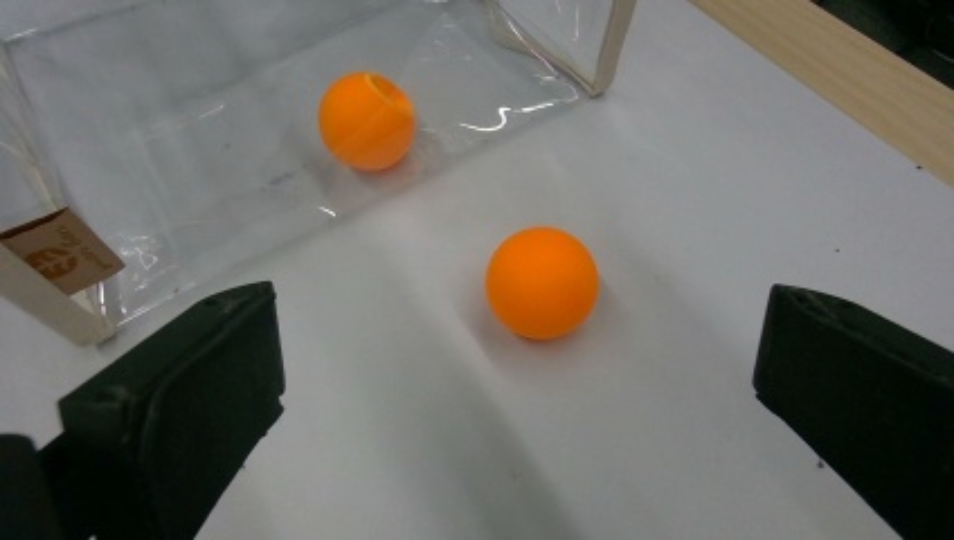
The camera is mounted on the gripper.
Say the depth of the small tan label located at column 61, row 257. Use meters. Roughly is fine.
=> 0.15 m
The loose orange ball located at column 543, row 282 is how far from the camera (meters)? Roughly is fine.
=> 0.16 m
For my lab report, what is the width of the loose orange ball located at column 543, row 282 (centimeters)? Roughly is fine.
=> 4 cm
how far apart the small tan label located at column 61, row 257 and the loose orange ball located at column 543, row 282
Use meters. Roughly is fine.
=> 0.15 m
